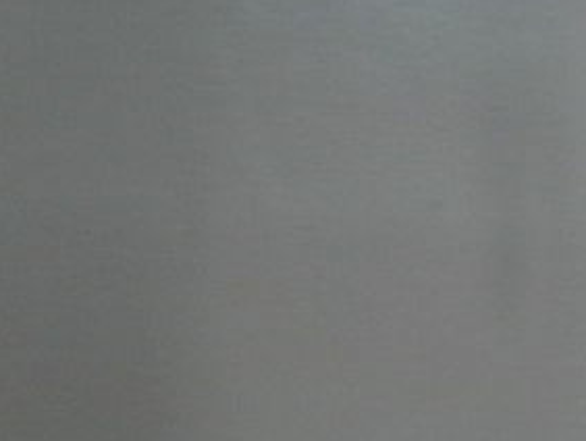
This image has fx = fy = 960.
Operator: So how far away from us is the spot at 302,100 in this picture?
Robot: Depth: 295 millimetres.
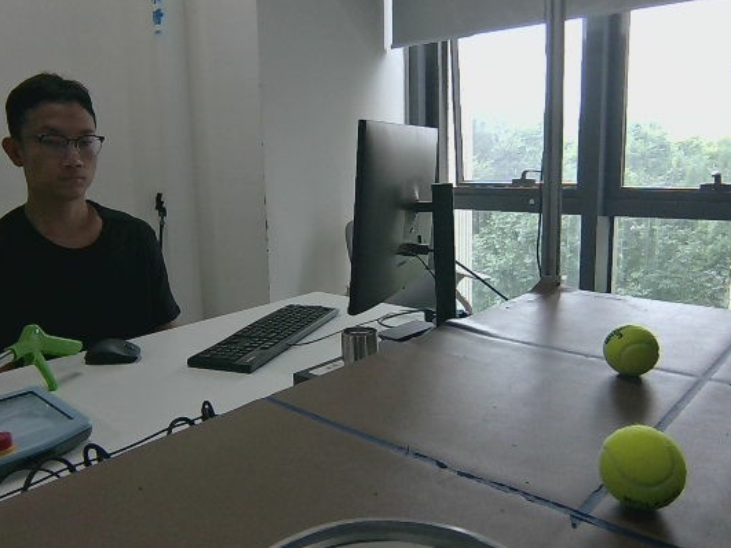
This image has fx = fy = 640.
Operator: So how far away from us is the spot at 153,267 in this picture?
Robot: Depth: 1563 millimetres.
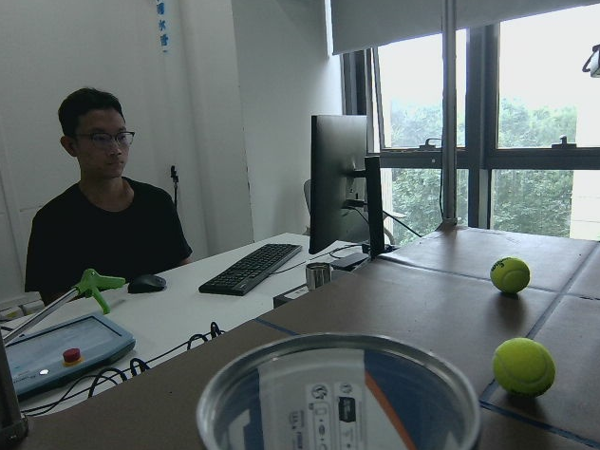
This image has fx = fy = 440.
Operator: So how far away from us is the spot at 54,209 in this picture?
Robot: Depth: 1338 millimetres.
